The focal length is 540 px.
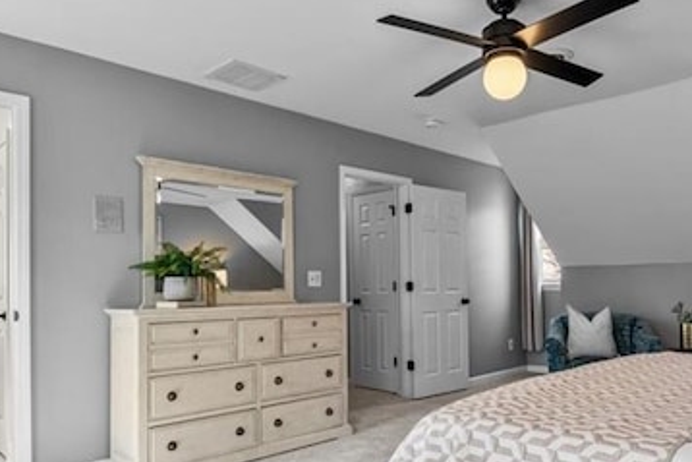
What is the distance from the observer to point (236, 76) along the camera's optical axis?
3812 millimetres

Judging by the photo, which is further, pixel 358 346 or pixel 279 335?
pixel 358 346

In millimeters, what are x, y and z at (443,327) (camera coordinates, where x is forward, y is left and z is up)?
(5435, -1020, -1000)

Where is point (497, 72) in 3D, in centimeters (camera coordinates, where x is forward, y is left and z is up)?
(248, -70, 71)

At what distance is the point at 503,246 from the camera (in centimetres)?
634

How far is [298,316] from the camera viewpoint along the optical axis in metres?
3.79

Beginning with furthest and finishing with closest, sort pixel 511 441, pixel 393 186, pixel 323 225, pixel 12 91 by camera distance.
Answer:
1. pixel 393 186
2. pixel 323 225
3. pixel 12 91
4. pixel 511 441

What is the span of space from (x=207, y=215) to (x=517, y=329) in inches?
160

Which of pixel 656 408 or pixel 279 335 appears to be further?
pixel 279 335

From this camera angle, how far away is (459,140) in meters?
5.31

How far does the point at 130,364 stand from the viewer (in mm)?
3182

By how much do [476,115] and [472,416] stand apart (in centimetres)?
330

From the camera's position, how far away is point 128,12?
3036 millimetres

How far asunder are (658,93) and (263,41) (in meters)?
2.68

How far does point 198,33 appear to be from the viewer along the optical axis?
3.25 metres

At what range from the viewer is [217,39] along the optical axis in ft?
10.9

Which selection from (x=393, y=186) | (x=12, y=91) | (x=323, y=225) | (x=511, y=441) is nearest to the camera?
(x=511, y=441)

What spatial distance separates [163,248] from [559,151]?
3173 mm

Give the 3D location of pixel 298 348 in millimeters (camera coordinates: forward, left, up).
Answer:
(3782, 310, -829)

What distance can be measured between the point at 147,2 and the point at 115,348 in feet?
6.37

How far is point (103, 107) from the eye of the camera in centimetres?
362

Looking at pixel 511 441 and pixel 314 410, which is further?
pixel 314 410

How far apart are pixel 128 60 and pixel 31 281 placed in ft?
4.76
